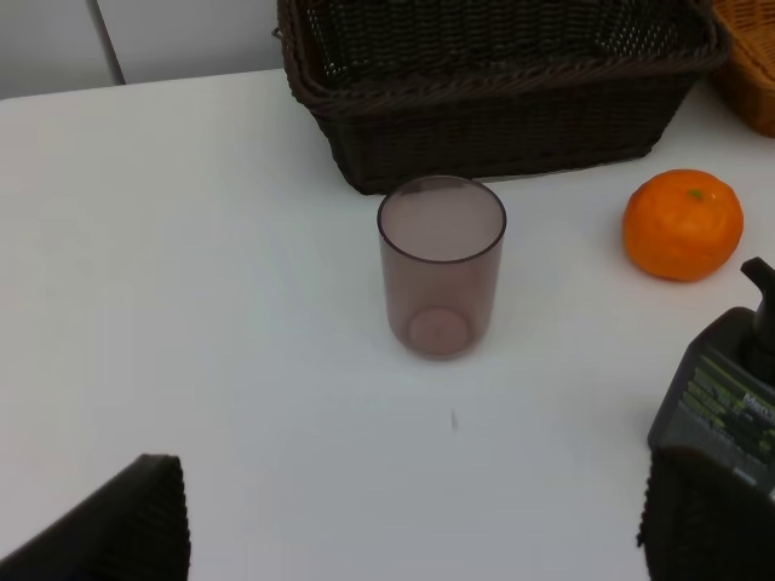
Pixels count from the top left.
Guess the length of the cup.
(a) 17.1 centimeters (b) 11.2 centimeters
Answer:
(b) 11.2 centimeters
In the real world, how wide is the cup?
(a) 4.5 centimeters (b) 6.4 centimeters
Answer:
(b) 6.4 centimeters
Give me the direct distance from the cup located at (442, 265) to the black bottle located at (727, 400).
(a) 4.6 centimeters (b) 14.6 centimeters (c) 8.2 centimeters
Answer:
(b) 14.6 centimeters
